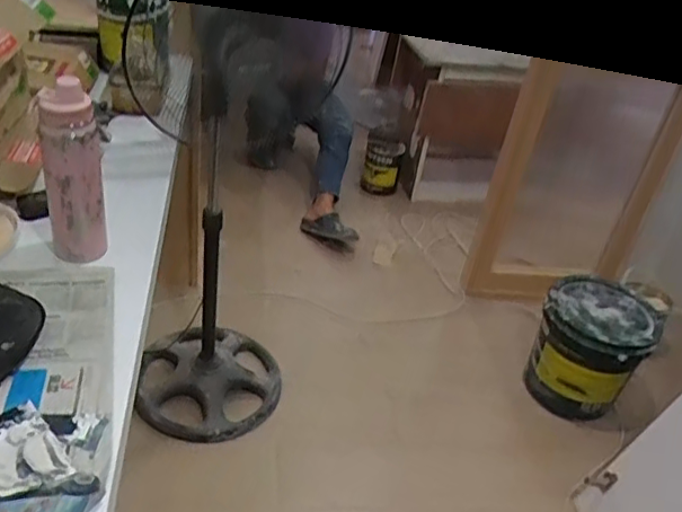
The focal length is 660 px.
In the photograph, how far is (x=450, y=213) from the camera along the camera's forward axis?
9.161 ft

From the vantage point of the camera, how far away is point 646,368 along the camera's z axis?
2001mm

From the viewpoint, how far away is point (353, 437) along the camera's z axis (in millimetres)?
1725

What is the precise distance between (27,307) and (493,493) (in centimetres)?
127.6

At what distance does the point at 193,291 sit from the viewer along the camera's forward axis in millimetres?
2042

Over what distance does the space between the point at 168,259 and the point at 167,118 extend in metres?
0.83

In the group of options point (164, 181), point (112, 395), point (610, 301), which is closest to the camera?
point (112, 395)

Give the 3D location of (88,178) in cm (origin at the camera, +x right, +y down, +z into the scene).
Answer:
(-35.3, -10.8, 90.7)

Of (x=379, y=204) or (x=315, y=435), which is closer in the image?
(x=315, y=435)

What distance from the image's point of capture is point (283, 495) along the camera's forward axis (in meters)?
1.62

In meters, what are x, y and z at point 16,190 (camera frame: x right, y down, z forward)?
(-0.519, -0.106, 1.029)

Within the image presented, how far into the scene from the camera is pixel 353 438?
5.655 feet

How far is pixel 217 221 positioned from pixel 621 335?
117.1 cm

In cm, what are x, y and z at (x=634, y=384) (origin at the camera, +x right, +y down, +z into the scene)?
(85.4, 37.4, 199.8)

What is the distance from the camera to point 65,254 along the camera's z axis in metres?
0.96

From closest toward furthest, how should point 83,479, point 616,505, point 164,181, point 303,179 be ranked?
point 83,479, point 164,181, point 616,505, point 303,179

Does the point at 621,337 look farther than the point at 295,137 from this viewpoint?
No

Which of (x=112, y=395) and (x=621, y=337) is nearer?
(x=112, y=395)

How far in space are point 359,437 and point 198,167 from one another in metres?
0.82

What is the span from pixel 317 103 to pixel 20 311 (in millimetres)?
1508

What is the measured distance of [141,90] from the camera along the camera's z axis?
1.24 meters

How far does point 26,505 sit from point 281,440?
111.7 cm

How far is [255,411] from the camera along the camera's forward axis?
1.75 metres
